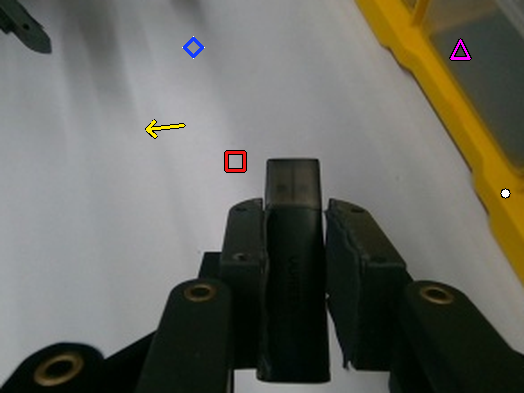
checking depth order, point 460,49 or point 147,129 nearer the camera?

point 460,49

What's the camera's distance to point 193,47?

0.289 metres

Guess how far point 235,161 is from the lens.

0.250 metres

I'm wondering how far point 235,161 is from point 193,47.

0.103 metres

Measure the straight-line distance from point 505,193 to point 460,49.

0.084 metres

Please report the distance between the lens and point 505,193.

0.204 metres

